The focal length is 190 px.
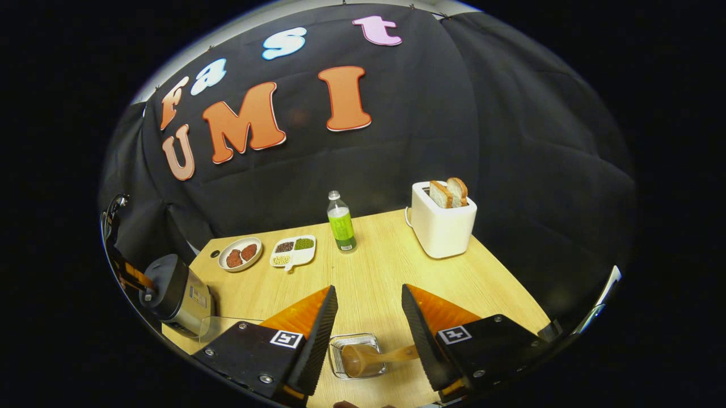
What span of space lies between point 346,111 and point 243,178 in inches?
20.73

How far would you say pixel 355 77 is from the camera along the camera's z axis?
20.60 inches

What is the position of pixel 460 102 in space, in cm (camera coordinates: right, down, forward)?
(41.9, -52.4, 58.6)

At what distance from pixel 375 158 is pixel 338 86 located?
364mm

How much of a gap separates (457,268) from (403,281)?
14.5 cm

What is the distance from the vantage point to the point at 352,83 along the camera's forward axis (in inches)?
21.11

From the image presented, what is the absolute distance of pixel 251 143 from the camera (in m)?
0.578

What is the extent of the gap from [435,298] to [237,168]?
82.2 cm

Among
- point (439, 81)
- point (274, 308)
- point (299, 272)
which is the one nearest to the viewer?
point (274, 308)

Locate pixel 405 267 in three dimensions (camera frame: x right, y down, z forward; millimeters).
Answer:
(108, 176, 446)

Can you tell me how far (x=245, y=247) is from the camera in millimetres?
611

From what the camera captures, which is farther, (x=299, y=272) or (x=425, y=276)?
(x=299, y=272)

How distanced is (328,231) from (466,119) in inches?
31.78

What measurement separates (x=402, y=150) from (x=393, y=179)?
143 millimetres

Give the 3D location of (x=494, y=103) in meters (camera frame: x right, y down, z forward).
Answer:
(0.557, -0.504, 0.498)

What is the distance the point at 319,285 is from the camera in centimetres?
42.7

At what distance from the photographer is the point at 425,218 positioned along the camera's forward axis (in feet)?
1.461

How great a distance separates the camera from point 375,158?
698 mm

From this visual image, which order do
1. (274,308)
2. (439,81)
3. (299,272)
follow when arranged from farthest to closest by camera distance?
(439,81), (299,272), (274,308)

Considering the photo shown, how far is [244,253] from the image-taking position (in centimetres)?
57.1

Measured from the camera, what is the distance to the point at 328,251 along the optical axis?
1.833 ft

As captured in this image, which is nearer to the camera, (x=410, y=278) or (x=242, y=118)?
(x=410, y=278)

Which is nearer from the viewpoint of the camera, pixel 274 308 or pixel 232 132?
pixel 274 308
